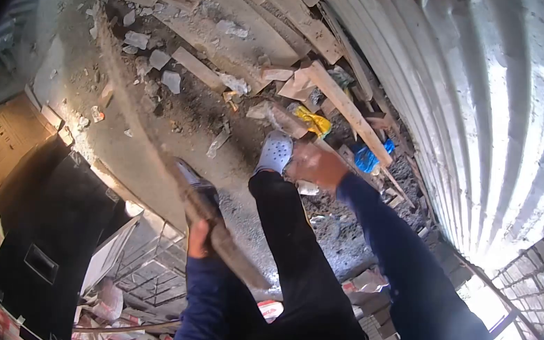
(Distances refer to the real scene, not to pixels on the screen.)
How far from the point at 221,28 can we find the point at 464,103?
691mm

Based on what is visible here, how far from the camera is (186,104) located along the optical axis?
29.33 inches

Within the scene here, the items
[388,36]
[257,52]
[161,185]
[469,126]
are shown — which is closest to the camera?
[469,126]

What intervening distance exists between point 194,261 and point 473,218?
973 millimetres

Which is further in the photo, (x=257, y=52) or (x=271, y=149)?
(x=271, y=149)

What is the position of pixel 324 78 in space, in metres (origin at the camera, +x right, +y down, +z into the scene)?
(0.172, -0.310, 0.659)

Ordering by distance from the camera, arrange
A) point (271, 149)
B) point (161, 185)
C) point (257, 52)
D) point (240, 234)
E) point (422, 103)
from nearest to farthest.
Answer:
point (422, 103) → point (257, 52) → point (271, 149) → point (161, 185) → point (240, 234)

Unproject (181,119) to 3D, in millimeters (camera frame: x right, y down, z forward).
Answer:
(-353, -197, 767)

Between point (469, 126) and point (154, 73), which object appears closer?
point (469, 126)

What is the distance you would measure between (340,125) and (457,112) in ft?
2.08

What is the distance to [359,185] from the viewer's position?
38.9 centimetres

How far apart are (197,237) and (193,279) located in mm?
90

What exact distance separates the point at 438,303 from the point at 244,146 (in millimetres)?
834

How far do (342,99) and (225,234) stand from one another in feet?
1.98

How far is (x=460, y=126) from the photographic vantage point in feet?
0.98

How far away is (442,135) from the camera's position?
46.2cm

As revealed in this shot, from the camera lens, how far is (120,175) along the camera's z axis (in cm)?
83.3

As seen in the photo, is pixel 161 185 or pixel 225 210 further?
pixel 225 210

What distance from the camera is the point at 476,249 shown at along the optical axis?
31.44 inches

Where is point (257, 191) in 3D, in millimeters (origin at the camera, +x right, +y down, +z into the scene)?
(-49, 73, 742)

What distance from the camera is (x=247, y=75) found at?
0.70m

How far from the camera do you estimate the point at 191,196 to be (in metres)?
0.39

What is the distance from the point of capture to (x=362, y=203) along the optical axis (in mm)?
388
